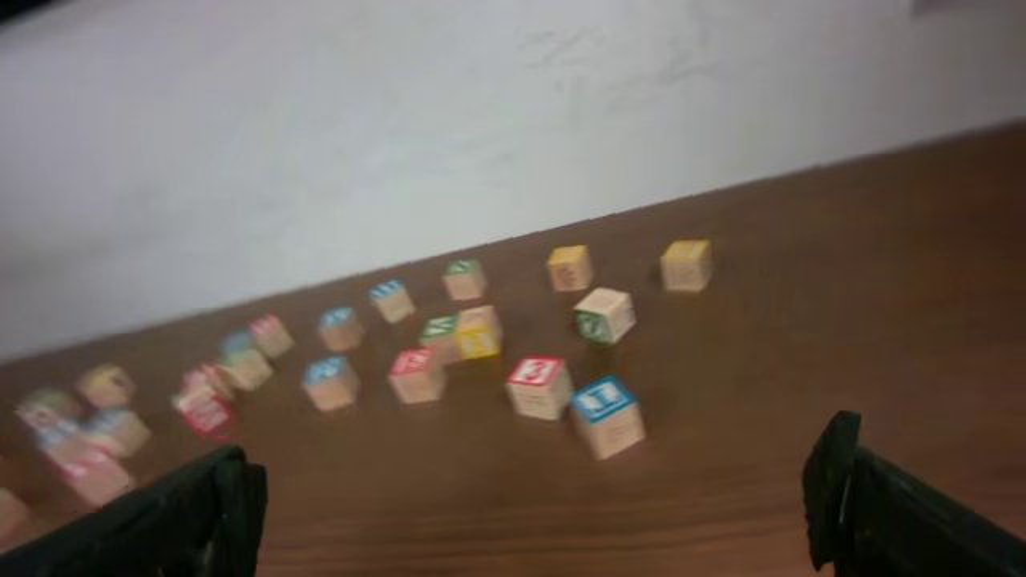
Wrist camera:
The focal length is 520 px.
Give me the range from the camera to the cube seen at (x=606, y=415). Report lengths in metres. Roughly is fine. 0.30 m
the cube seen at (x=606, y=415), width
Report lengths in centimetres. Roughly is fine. 4 cm
